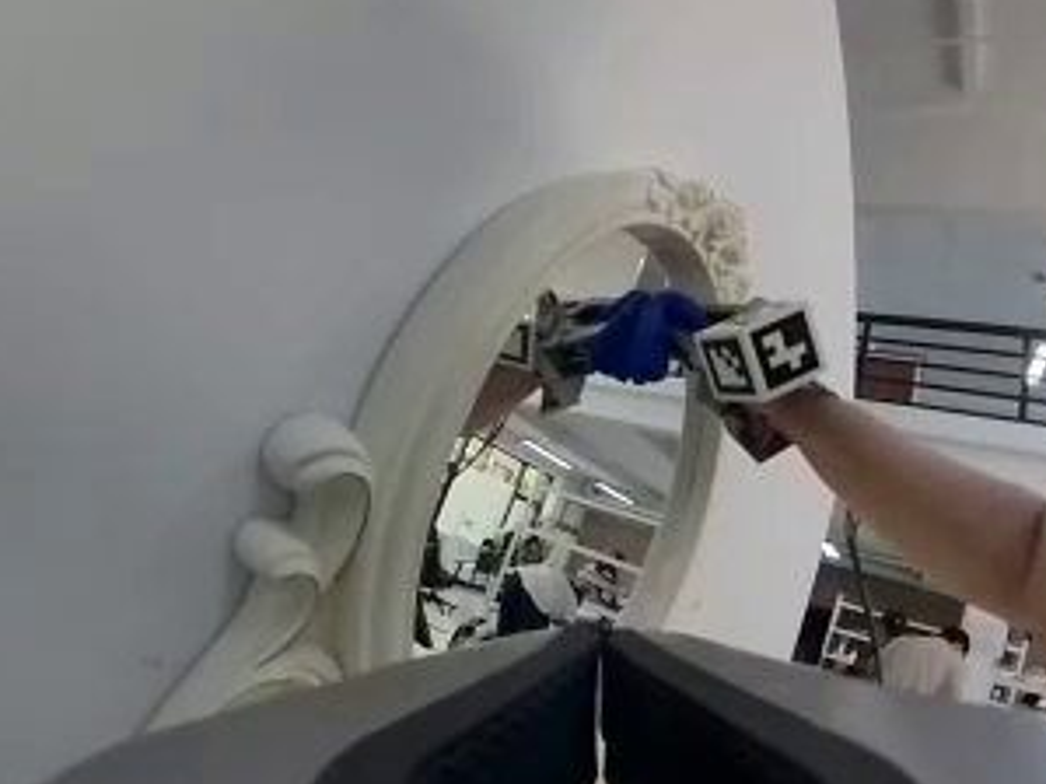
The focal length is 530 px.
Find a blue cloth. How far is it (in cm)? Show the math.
Pixel: (631, 348)
Edges: (611, 375), (673, 295)
Apparent span = √((673 − 611)² + (375 − 295)²) = 101 px
Physical span ≈ 10.9 cm
Depth = focal length × physical span ÷ apparent span = 530 × 10.9 ÷ 101 = 57.2 cm
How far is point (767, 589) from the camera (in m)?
1.209
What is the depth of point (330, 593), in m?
0.277
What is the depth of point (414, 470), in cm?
30.1
